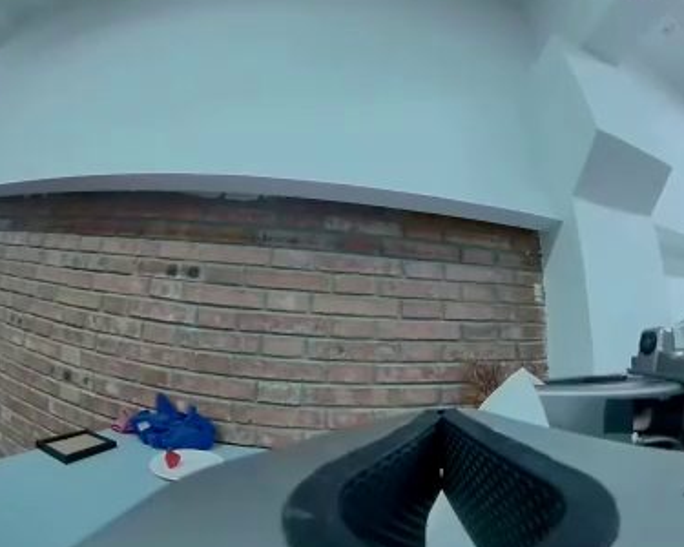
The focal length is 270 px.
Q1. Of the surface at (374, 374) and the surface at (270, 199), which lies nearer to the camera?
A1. The surface at (374, 374) sits closer.

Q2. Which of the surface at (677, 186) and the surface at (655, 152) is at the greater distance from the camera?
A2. It would be the surface at (677, 186).

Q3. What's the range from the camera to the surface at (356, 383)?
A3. 70.1 cm or so.

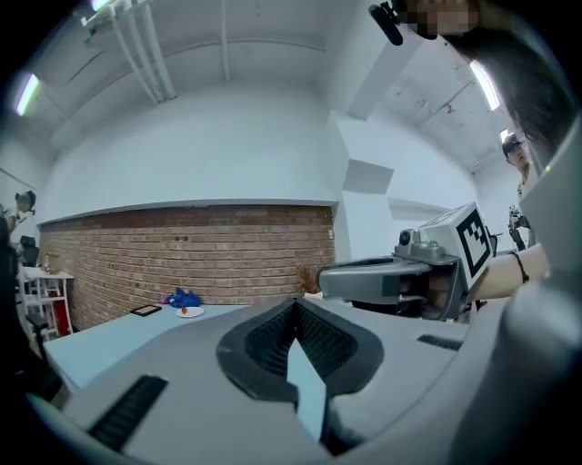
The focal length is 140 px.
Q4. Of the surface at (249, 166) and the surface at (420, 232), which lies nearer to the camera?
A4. The surface at (420, 232) sits closer.

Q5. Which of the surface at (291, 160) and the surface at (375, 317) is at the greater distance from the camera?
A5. It would be the surface at (291, 160).

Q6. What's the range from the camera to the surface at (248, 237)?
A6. 90.2 cm or so.

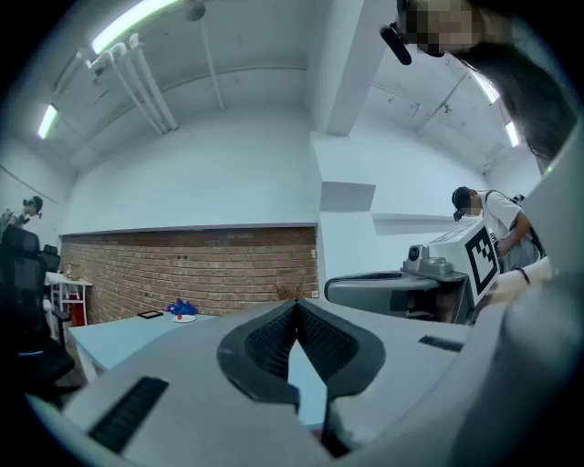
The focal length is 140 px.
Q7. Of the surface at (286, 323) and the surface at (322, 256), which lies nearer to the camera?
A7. The surface at (286, 323) sits closer.

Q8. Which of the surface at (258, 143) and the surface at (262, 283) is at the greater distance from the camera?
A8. It would be the surface at (258, 143).

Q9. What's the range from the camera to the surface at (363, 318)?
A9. 7.0 cm or so.

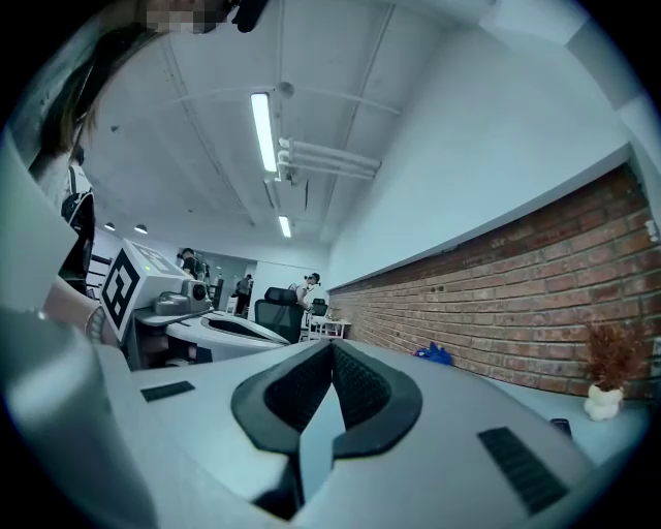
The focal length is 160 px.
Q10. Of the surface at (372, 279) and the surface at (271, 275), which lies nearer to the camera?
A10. The surface at (372, 279) sits closer.

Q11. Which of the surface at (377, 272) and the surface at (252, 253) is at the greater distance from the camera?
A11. It would be the surface at (252, 253).

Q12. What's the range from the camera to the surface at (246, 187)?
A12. 322.6 cm or so.

